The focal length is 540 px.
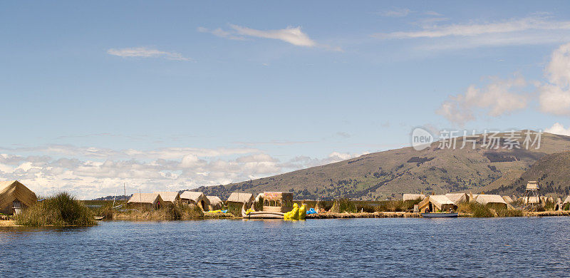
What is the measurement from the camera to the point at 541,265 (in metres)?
40.0

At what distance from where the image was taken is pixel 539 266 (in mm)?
39281

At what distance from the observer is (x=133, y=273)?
115 feet

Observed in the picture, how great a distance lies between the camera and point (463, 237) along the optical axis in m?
64.2

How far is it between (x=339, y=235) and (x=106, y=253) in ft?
97.2

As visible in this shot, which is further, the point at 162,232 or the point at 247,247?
the point at 162,232

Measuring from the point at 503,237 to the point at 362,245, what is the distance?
66.4 ft

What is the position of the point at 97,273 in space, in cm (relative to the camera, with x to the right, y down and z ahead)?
(-1196, 859, 3481)

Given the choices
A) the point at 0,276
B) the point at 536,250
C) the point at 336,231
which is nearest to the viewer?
the point at 0,276

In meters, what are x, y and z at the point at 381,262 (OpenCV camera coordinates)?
(7.39, 9.46, 41.66)

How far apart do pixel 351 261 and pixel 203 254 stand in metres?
12.4

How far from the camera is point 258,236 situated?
207 ft

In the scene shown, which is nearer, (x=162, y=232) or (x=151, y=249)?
(x=151, y=249)

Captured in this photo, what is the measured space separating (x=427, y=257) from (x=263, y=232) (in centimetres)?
2782

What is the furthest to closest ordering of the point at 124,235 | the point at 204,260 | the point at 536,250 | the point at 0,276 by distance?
the point at 124,235, the point at 536,250, the point at 204,260, the point at 0,276

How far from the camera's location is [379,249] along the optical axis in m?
50.4

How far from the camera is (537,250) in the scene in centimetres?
4997

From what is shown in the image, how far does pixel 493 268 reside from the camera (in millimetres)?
38625

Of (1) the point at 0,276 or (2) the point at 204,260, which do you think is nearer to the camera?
(1) the point at 0,276

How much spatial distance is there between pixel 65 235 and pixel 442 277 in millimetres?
39357

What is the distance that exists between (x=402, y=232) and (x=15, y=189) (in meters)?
53.1

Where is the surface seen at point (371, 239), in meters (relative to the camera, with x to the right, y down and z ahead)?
(9.55, 11.12, 60.06)

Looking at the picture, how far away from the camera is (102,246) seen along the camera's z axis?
49.2 metres
